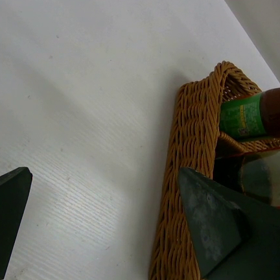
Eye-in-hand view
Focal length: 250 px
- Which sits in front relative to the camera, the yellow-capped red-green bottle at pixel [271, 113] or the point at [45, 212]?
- The closer one is the point at [45, 212].
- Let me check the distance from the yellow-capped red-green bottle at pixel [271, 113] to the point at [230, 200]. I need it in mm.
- Around 204 mm.
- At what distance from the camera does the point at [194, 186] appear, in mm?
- About 126 mm.
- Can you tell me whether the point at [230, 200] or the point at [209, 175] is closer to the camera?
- The point at [230, 200], it seems.
